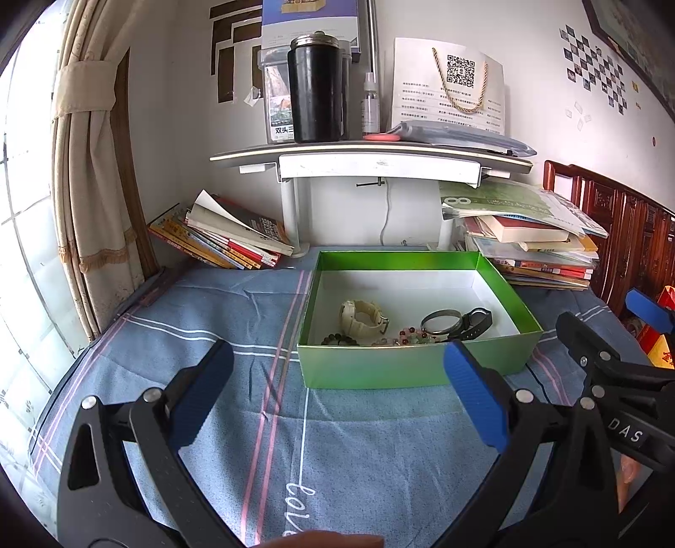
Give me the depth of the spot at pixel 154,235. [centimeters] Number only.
45.5

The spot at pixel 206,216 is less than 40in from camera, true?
Yes.

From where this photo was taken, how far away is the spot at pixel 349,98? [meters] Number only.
0.375

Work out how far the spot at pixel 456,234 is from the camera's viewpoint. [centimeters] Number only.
55.9

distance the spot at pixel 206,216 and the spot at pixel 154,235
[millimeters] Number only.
159

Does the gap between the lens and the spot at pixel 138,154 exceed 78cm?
No.

